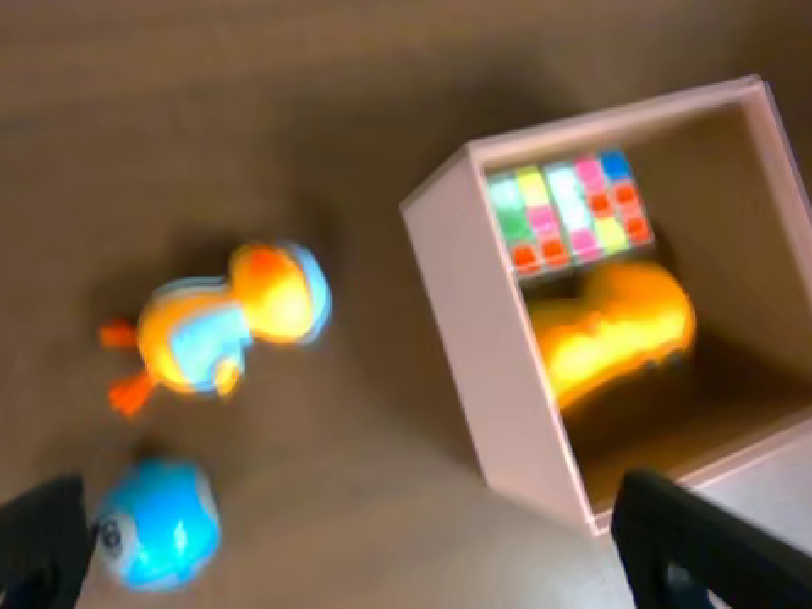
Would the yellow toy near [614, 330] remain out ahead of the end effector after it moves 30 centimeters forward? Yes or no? no
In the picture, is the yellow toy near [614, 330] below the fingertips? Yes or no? no
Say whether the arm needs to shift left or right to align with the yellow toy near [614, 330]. right
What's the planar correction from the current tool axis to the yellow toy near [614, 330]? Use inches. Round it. right 6, then down 3
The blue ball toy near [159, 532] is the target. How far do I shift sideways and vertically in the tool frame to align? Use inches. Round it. left 4, then down 5
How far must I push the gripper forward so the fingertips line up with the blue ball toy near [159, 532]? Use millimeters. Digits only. 108
